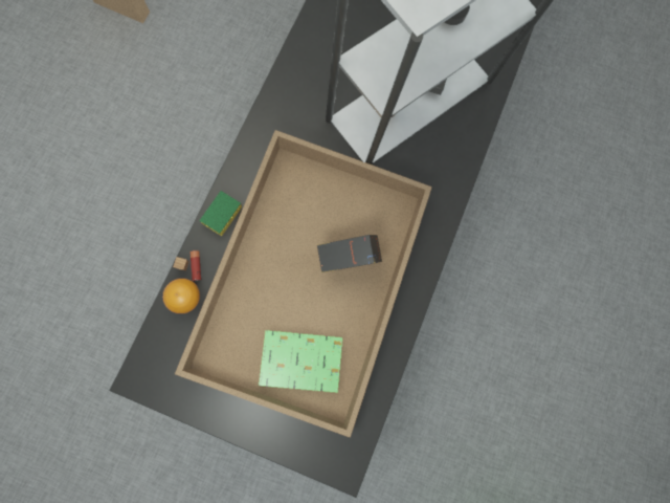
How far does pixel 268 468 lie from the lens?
1.619 meters

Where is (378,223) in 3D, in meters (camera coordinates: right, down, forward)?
(0.109, -0.070, 1.127)

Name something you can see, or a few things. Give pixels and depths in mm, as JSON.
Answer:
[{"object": "box", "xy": [349, 253], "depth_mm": 1003}, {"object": "sponge", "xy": [221, 213], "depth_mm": 1076}, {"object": "book", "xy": [300, 362], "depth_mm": 1036}, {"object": "battery", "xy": [196, 265], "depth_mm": 1060}]

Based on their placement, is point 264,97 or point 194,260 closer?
point 194,260

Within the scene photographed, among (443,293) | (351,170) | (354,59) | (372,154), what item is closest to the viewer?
(354,59)

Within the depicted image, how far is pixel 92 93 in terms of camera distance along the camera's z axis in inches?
71.76

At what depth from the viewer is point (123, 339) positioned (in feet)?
5.457

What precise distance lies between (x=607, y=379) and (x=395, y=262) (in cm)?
122.3

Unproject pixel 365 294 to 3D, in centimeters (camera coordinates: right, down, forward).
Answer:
(7.5, 10.6, 109.3)

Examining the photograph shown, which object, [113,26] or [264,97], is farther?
[113,26]

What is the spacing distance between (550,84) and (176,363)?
1.895 m

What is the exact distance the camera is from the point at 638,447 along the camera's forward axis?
1.722 metres

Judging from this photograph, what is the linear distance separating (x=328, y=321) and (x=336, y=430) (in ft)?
0.802

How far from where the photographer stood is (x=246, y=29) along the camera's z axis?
1920mm

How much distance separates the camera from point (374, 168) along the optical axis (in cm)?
107.6

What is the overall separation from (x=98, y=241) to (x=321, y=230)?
1063 millimetres

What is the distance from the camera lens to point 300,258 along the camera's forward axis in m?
1.098

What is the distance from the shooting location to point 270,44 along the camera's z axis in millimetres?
1916
